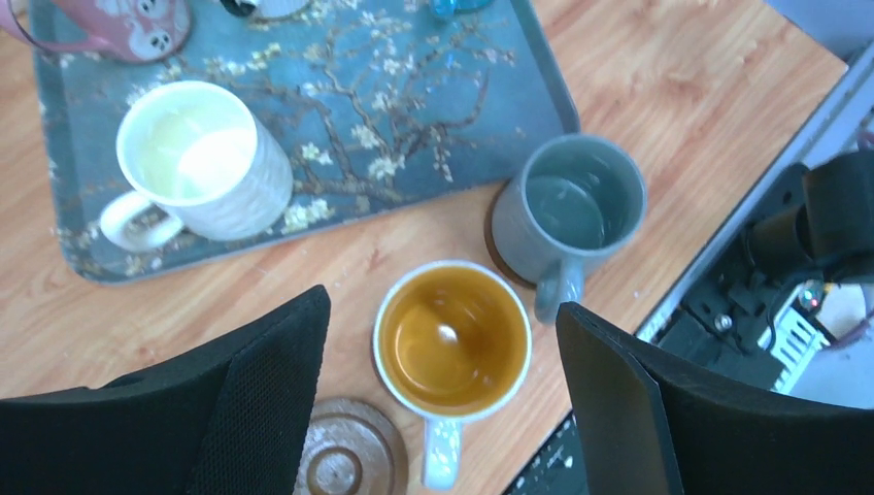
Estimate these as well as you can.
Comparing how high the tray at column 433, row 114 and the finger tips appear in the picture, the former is higher.
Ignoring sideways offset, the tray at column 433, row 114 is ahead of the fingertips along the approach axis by 28 cm.
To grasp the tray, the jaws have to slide left.
